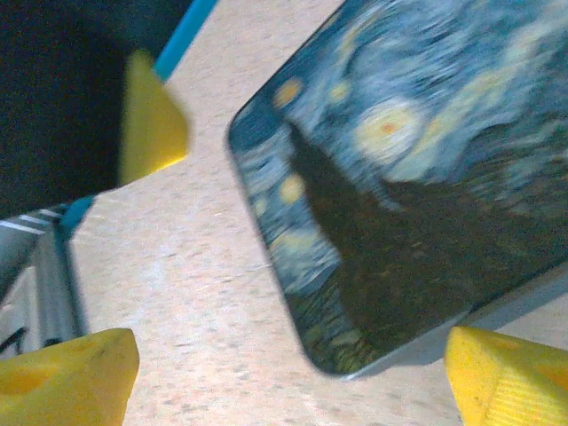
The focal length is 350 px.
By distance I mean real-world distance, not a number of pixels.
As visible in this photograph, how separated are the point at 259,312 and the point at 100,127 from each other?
0.526 feet

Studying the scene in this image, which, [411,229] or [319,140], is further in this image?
[319,140]

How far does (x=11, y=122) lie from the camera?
0.241 ft

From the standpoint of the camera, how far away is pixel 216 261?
0.858ft

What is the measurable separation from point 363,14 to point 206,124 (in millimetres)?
225

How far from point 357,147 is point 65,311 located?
42.2cm

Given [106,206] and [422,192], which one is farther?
[106,206]

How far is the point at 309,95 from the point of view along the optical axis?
5.58 inches

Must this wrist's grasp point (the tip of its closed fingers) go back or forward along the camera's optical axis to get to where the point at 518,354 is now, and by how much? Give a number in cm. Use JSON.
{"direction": "back", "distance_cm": 2.1}

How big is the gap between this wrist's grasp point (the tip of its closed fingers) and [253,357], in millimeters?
132

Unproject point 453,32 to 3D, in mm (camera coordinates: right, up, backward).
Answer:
(53, 58, -107)

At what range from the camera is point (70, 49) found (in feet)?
0.26

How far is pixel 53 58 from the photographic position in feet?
0.25

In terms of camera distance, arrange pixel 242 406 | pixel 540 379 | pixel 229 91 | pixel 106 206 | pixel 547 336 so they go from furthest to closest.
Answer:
pixel 106 206
pixel 229 91
pixel 242 406
pixel 547 336
pixel 540 379

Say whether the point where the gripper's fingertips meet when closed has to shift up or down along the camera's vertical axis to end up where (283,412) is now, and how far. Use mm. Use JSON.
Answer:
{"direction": "down", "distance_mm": 72}

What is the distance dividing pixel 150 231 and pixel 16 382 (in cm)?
27.7

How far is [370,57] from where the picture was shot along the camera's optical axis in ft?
0.41

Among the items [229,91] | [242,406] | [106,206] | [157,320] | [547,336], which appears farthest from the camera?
[106,206]

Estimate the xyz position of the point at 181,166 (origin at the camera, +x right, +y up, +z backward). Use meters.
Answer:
(-0.101, 0.049, -0.338)

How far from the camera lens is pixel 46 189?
0.08m

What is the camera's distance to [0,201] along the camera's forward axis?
0.07m

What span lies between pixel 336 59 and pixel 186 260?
20.5 centimetres

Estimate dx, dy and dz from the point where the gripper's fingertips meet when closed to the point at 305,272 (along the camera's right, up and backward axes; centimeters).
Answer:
(0.6, 1.6, -2.5)

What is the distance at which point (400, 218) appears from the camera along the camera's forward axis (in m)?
0.10

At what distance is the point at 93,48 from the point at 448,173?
0.315ft

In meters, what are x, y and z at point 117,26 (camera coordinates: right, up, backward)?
(-0.220, 0.250, -0.451)

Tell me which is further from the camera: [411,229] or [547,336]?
[547,336]
